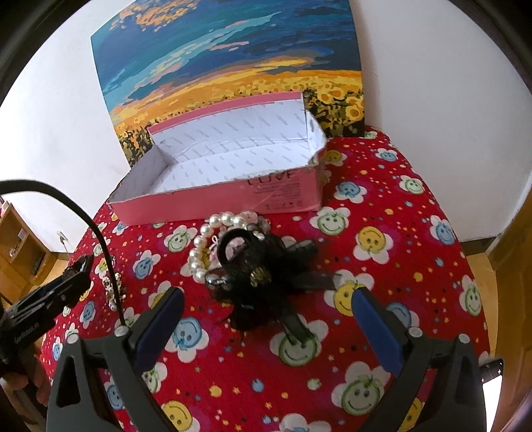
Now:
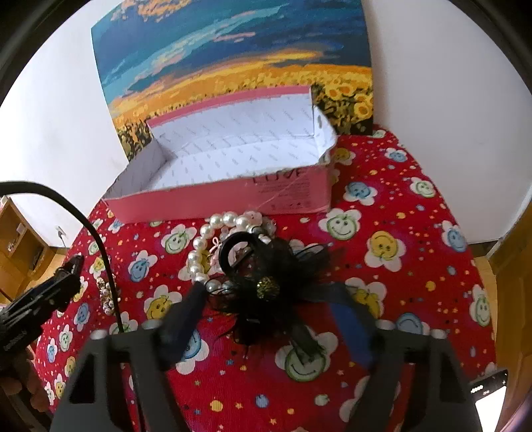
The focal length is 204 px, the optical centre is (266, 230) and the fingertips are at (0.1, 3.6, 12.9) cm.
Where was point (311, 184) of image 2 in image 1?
[301, 185]
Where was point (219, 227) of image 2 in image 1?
[217, 226]
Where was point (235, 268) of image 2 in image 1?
[232, 261]
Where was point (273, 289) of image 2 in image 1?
[265, 278]
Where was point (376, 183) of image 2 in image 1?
[366, 182]
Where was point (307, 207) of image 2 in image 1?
[298, 206]
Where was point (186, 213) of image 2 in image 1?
[187, 215]
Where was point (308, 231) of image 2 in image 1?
[300, 228]
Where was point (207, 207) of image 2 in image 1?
[206, 209]
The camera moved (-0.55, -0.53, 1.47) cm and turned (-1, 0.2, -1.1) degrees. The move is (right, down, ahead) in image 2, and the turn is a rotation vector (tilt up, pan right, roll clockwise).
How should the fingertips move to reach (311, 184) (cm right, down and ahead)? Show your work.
In image 1: (301, 185)
Lens distortion: small
Without the rotation = (301, 185) rotated by (1, -0.2, 1.1) degrees = (301, 182)
Disparity in x = 301 - 311 = -10 px
Pixels from centre = 301 - 266 = 35 px
Depth = (focal length · move right - pixels from centre · move ahead) / disparity = (204 · (-0.55) - 35 · 1.47) / (-10) = (-112.2 - 51.45) / (-10) = -163.65 / (-10) = 16.4 cm
Right of the camera = (x - centre x) · depth / focal length = (311 - 266) · 16.4 / 204 = 3.6 cm
Down from the camera = (y - centre y) · depth / focal length = (184 - 230) · 16.4 / 204 = -3.7 cm
From the fingertips = (right, down, depth) - fingertips = (3.6, -3.7, 16.4) - (0.1, 3.6, 12.9) = (3.5, -7.3, 3.5) cm
Between the fingers? no
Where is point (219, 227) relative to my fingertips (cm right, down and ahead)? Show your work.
In image 1: (217, 226)
Lens distortion: small
Without the rotation = (217, 226) rotated by (1, -0.2, 1.1) degrees = (216, 221)
Disparity in y = 221 - 227 = -6 px, too small to triangulate
Estimated depth ≈ 17.9 cm
Right of the camera ≈ -4.3 cm
Down from the camera ≈ -0.2 cm
From the fingertips = (right, down, depth) - fingertips = (-4.3, -0.2, 17.9) - (0.1, 3.6, 12.9) = (-4.4, -3.8, 5.0) cm
Between the fingers? no
